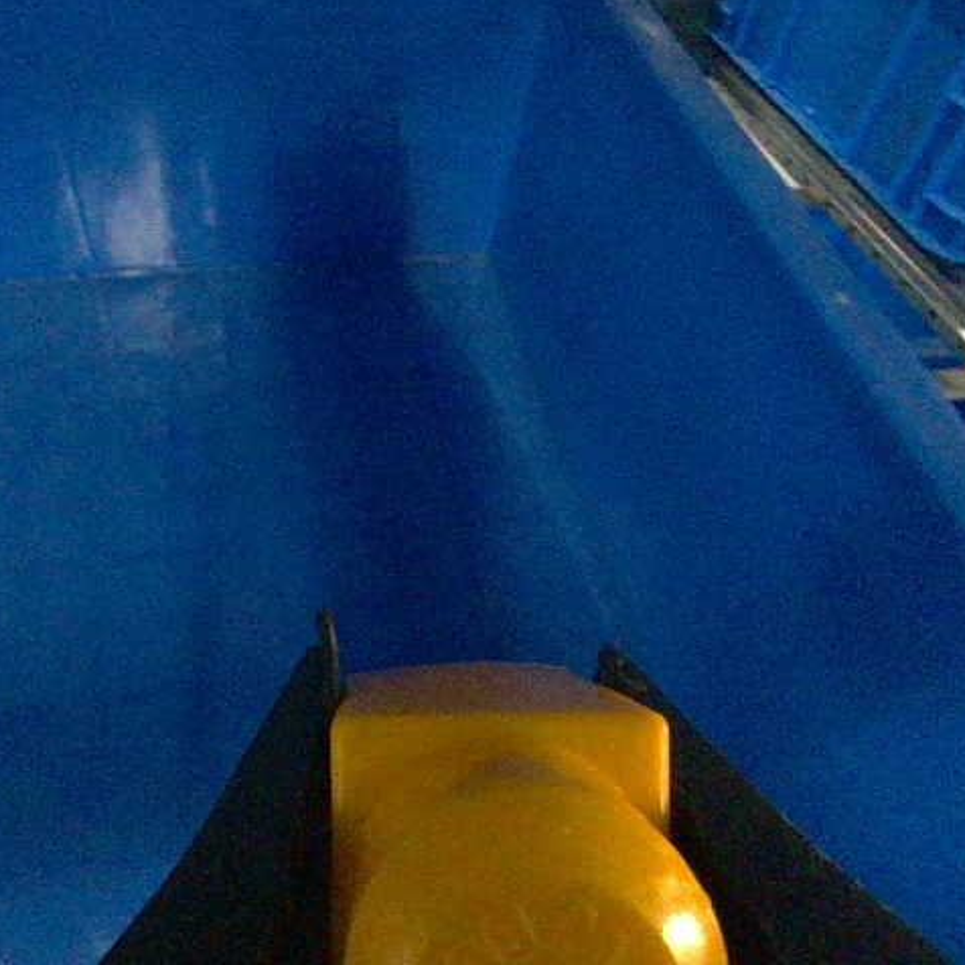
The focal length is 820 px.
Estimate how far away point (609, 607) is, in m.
0.35
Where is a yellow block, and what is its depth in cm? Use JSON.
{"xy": [503, 787], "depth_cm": 6.8}
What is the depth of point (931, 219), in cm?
56.5
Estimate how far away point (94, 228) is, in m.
0.43
